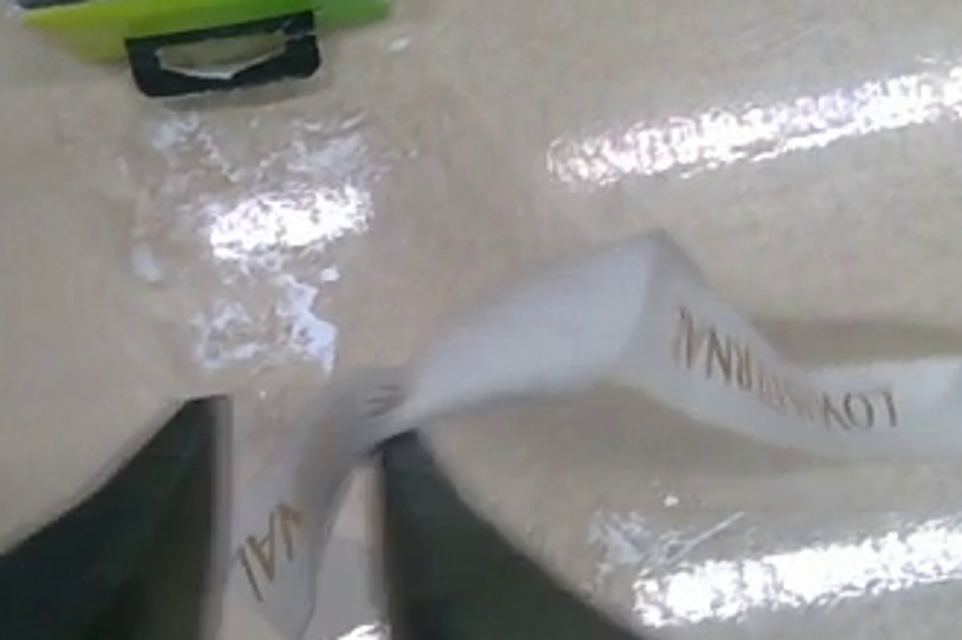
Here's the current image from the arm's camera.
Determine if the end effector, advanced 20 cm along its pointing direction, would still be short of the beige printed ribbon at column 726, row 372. no
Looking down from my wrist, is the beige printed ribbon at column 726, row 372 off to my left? no
